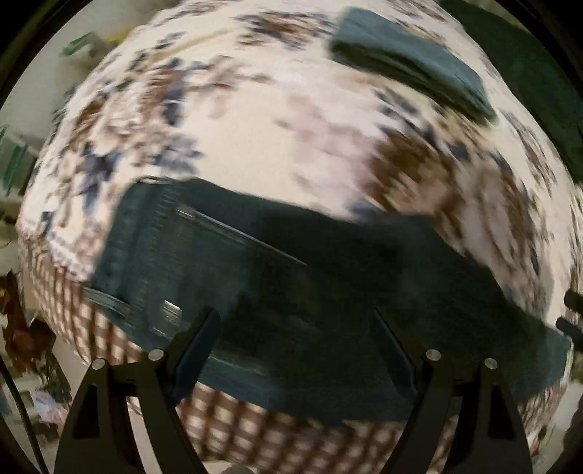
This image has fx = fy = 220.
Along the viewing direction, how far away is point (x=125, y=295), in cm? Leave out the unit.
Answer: 15.4
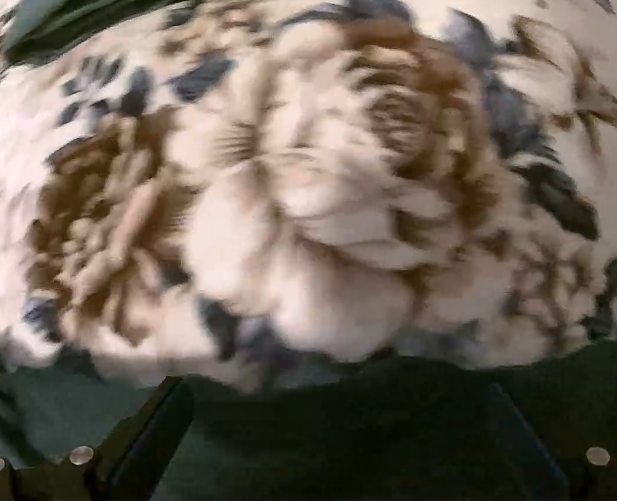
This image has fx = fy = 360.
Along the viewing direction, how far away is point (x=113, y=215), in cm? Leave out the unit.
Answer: 24.3
